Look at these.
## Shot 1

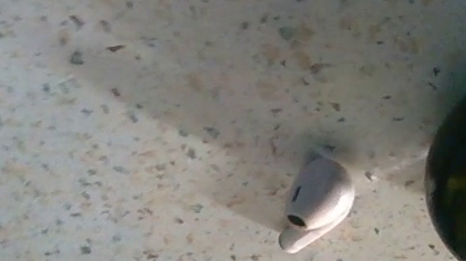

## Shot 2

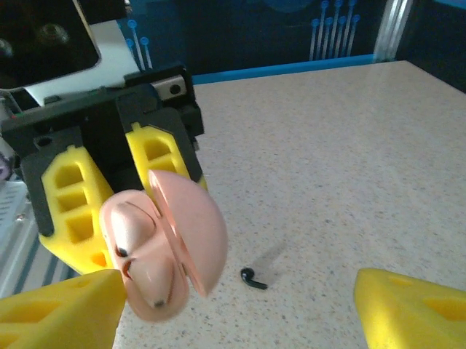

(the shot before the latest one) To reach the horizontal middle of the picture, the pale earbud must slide left.
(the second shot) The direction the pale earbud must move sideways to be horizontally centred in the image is right.
